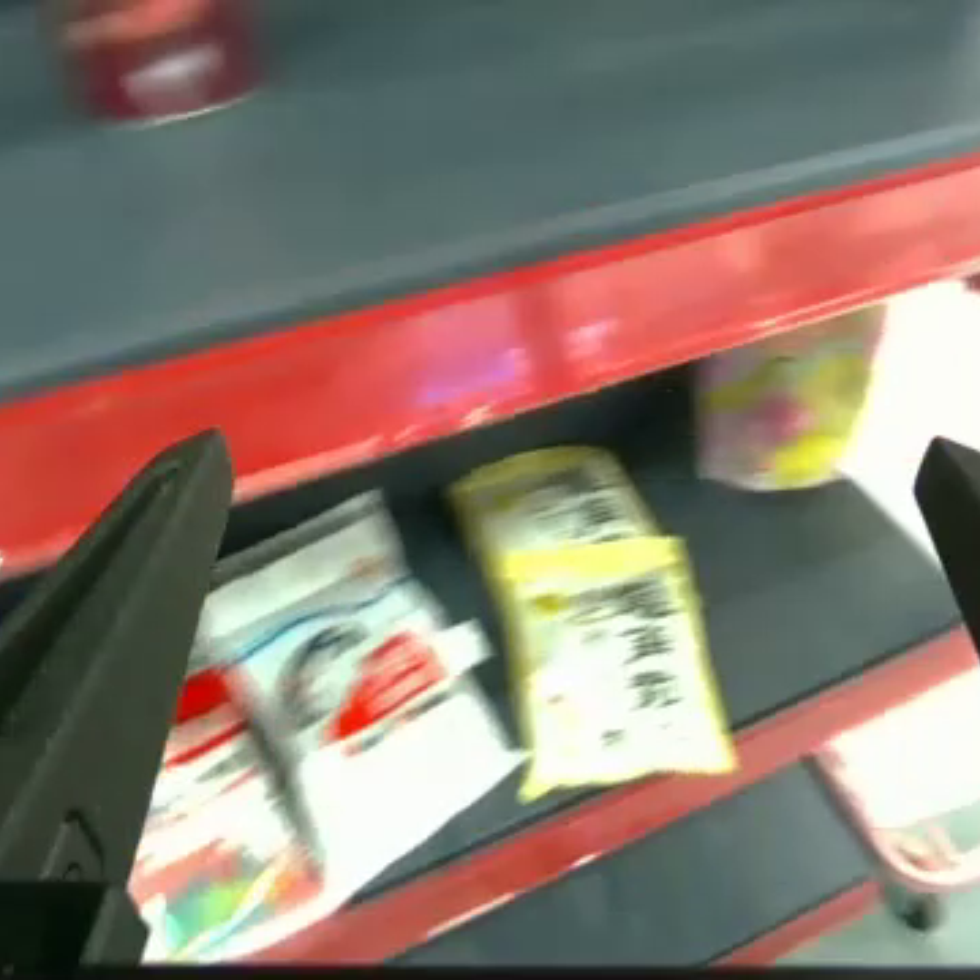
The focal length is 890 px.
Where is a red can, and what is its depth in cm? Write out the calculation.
Pixel: (167, 55)
Edges: (72, 61), (259, 61)
Apparent size = 259 − 72 = 187 px
Physical size ≈ 6.6 cm
Depth = focal length × physical size ÷ apparent size = 890 × 6.6 ÷ 187 = 31.4 cm
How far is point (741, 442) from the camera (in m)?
0.727
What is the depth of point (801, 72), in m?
0.336
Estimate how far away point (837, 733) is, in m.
0.650
